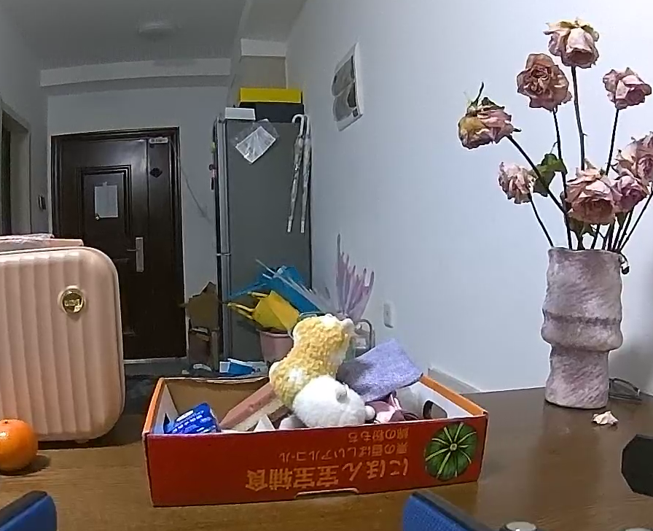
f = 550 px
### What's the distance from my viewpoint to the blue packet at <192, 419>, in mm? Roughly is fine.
517 millimeters

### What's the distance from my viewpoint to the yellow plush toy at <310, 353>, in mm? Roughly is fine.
543 millimeters

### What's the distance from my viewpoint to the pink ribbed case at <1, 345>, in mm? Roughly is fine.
540 millimeters

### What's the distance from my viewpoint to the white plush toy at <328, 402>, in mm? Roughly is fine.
506 millimeters

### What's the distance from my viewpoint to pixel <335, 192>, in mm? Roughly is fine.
2838 millimeters

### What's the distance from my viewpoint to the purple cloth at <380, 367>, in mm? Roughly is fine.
571 millimeters

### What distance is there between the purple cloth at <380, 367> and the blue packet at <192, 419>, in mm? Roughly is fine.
203 millimeters

